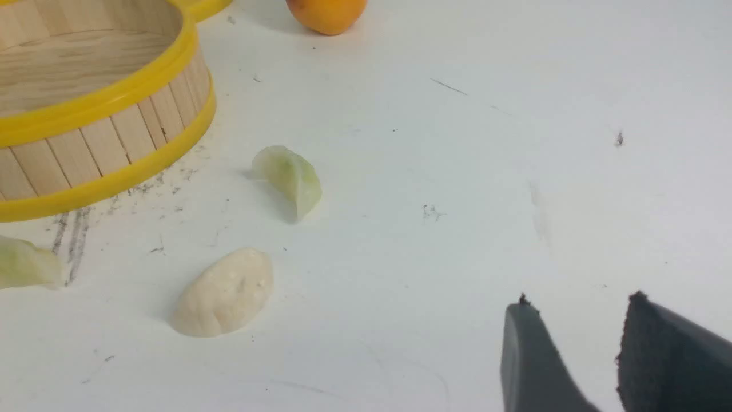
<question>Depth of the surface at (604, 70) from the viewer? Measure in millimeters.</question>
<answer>443 millimeters</answer>
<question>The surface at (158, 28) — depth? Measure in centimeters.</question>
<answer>43.8 centimeters</answer>
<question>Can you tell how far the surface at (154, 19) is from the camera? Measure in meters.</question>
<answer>0.436 meters</answer>
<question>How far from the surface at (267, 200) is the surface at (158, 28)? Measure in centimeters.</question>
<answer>21.3 centimeters</answer>
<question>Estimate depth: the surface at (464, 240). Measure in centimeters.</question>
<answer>30.2 centimeters</answer>
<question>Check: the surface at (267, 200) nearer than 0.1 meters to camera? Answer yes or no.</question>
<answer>no</answer>
